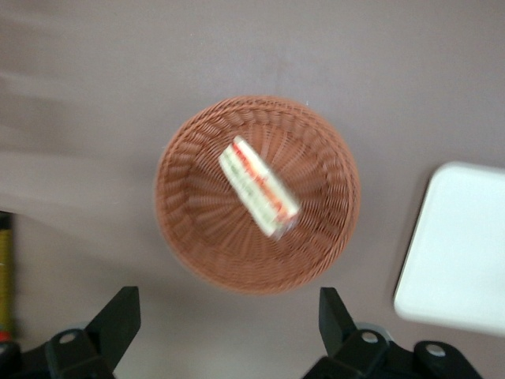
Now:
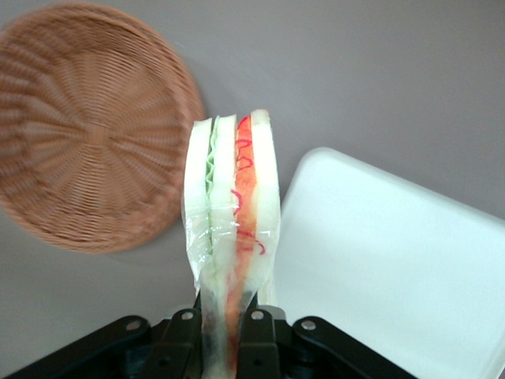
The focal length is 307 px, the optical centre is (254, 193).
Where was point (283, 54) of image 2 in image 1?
[400, 90]
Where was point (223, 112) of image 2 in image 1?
[354, 151]
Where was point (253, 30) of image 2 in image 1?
[370, 75]
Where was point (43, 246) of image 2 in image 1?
[219, 292]
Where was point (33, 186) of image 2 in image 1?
[209, 248]
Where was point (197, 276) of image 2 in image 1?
moved
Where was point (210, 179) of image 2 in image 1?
out of view
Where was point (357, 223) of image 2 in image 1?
[483, 216]
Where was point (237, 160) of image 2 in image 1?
out of view
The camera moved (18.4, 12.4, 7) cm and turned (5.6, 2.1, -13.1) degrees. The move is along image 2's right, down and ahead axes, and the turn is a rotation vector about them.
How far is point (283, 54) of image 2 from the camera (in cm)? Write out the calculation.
Match in image 1: (400, 90)
Lens distortion: small
Without the rotation = (400, 90) rotated by (-5.6, -2.1, 13.1) degrees = (399, 156)
Disparity in x = 399 - 283 = 116 px
Pixels from centre = 399 - 254 = 145 px
Depth = (focal length * move right - pixels from centre * move ahead) / disparity = (307 * 18.4 - 145 * 7) / 116 = (5648.8 - 1015) / 116 = 4633.8 / 116 = 39.9 cm
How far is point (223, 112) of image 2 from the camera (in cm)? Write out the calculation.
Match in image 1: (354, 151)
Lens distortion: small
Without the rotation = (354, 151) rotated by (-5.6, -2.1, 13.1) degrees = (345, 203)
Disparity in x = 345 - 223 = 122 px
Pixels from centre = 345 - 254 = 91 px
Depth = (focal length * move right - pixels from centre * move ahead) / disparity = (307 * 18.4 - 91 * 7) / 122 = (5648.8 - 637) / 122 = 5011.8 / 122 = 41.1 cm
